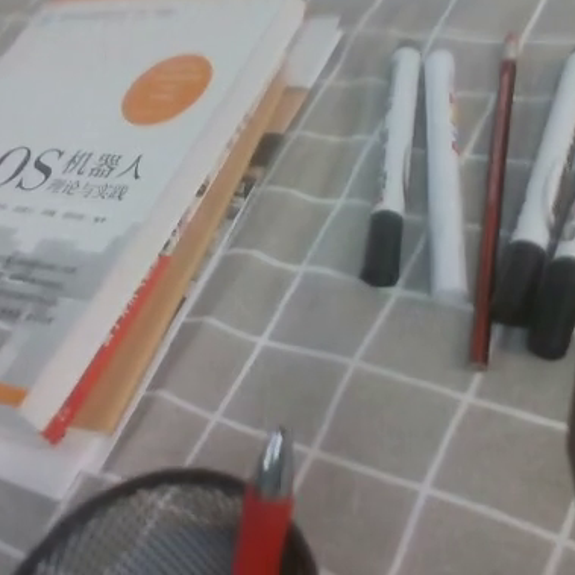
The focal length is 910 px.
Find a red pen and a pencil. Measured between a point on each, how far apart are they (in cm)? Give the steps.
Red pen: at (267, 499), depth ≈ 20.5 cm
Pencil: at (510, 47), depth ≈ 44.6 cm
Gap in the image plane ≈ 18.4 cm
Depth gap = 44.6 − 20.5 = 24.1 cm
Straight-line distance = √(gap in the image plane² + depth gap²) = √(18.4² + 24.1²) = 30.3 cm
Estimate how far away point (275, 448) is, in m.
0.205
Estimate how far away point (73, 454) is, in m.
0.379
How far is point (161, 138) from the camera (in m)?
0.435
